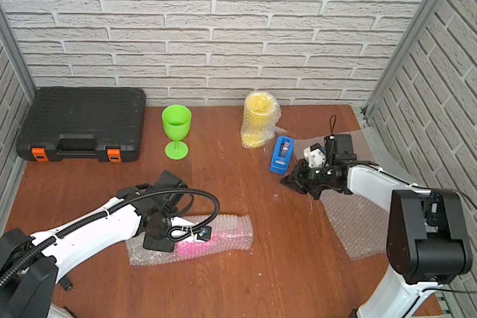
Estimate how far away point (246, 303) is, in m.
0.828
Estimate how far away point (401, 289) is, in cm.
54.2
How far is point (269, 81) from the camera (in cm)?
118.2
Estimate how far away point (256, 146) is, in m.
1.116
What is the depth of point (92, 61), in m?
1.119
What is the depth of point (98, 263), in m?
0.888
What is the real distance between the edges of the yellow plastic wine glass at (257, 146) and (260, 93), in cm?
17.4
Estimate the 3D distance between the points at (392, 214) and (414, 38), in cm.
70.8
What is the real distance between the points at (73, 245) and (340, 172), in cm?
55.5
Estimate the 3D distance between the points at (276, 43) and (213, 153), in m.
0.396
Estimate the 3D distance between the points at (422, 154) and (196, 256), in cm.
70.8
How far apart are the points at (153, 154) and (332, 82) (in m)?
0.659
